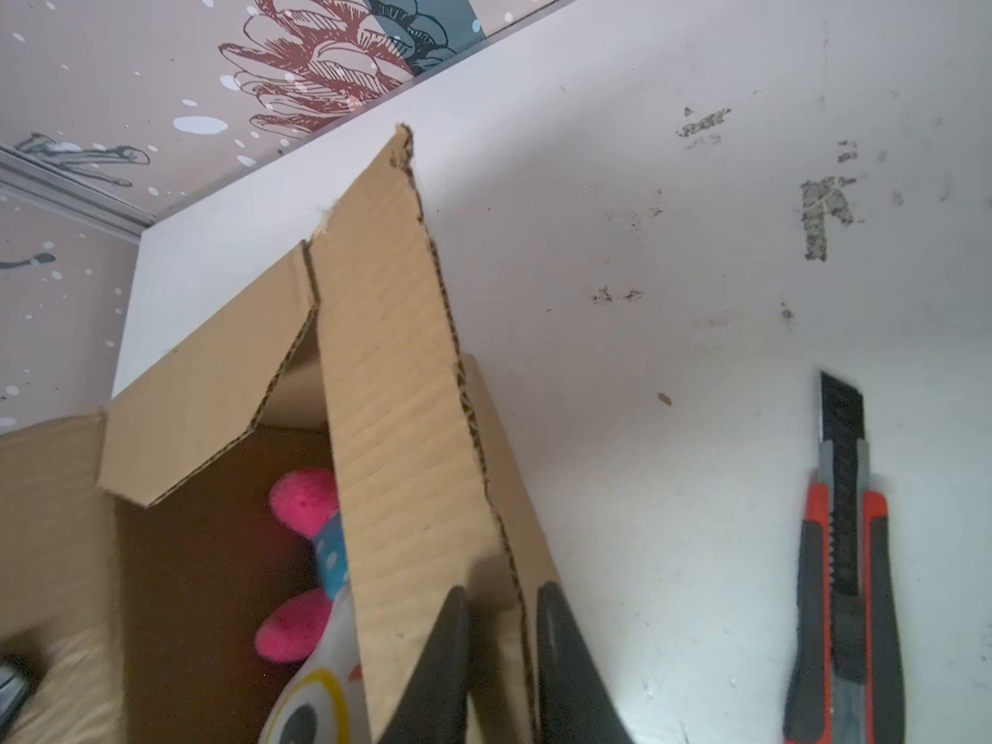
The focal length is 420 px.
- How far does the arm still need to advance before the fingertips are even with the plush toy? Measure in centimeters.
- 11.9 centimetres
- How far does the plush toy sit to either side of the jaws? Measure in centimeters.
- left: 11.2 centimetres
